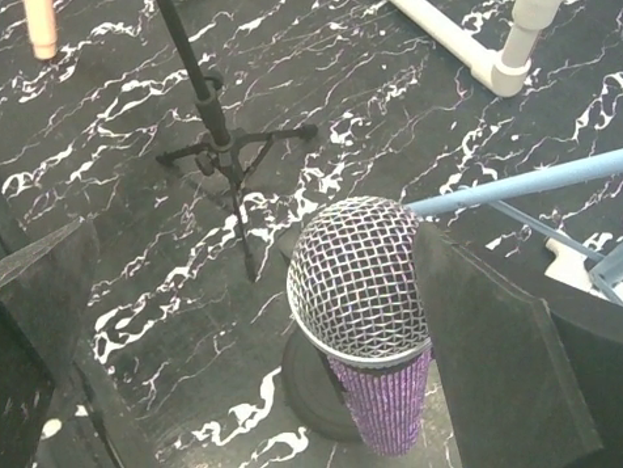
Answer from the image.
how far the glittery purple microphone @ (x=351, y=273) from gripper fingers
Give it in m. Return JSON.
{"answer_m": 0.034}
